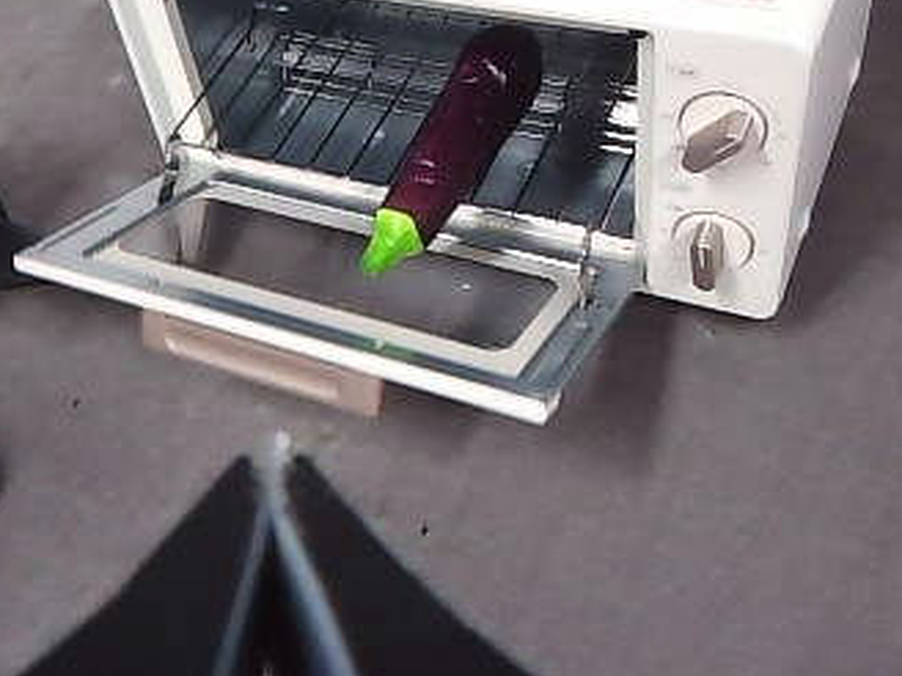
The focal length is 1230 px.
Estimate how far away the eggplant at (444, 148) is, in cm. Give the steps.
Actual span ≈ 4.2 cm
Endpoints: (415, 132), (487, 173)
Apparent span = √((487 - 415)² + (173 - 132)²) = 83 px
Depth = focal length · actual span / apparent span = 1230 · 4.2 / 83 = 62.2 cm
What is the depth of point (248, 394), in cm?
68.3
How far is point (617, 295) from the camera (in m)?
0.636
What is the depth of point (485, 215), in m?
0.671
